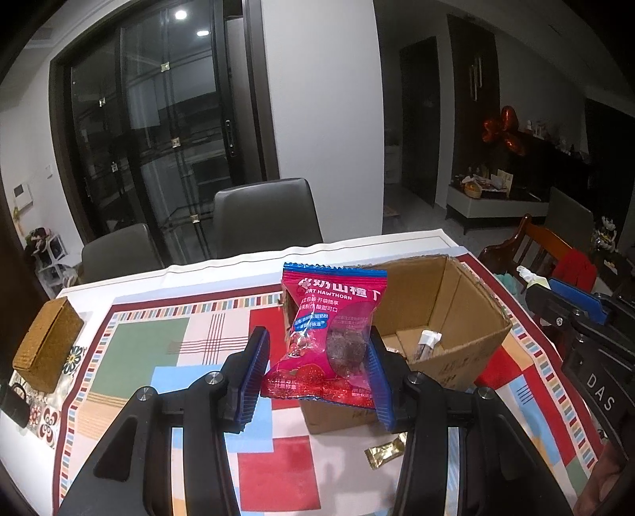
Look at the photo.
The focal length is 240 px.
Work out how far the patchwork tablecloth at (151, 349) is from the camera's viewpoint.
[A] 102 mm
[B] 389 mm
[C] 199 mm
B

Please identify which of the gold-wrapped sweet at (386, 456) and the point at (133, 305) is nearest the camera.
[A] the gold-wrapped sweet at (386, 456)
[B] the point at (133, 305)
A

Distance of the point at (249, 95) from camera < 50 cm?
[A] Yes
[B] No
B

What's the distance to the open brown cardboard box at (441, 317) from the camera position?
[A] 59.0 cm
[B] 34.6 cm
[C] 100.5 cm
B

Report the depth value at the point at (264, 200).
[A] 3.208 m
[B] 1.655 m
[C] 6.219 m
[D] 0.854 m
D

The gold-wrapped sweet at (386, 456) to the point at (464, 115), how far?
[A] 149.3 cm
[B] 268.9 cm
B

